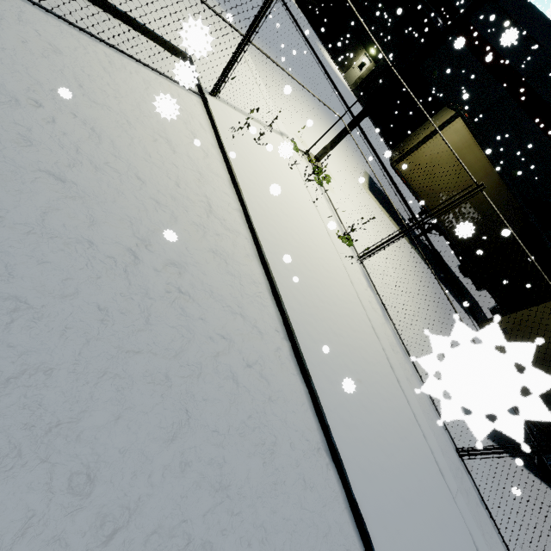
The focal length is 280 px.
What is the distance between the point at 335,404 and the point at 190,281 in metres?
2.67

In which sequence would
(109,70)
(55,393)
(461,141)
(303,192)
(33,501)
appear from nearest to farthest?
1. (33,501)
2. (55,393)
3. (109,70)
4. (303,192)
5. (461,141)

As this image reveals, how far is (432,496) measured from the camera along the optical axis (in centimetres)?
445

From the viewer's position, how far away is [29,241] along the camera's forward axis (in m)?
2.50

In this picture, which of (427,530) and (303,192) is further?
(303,192)

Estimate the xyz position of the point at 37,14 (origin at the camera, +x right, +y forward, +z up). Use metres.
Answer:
(-3.37, 3.90, 3.70)

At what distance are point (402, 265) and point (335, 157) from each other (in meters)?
5.13

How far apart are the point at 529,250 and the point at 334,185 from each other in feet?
29.9

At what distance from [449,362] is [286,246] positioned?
4644 mm

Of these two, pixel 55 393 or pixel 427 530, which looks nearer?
pixel 55 393

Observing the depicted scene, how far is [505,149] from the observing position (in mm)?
18609

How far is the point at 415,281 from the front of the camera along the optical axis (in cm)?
1058

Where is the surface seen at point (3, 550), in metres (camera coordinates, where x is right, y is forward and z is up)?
(-1.62, 1.65, -1.64)

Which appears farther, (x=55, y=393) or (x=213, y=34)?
(x=213, y=34)

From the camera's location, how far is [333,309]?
16.9 feet

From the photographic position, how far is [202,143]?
5.14m

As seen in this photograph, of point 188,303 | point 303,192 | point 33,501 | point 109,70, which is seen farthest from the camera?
point 303,192

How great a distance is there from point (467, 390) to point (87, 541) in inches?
106

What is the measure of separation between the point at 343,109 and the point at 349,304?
57.8ft

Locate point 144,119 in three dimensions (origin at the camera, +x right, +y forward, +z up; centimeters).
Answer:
(-208, 436, 247)

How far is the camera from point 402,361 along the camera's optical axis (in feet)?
21.0

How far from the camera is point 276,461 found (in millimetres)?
3100

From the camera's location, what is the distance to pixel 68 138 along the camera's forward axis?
328cm
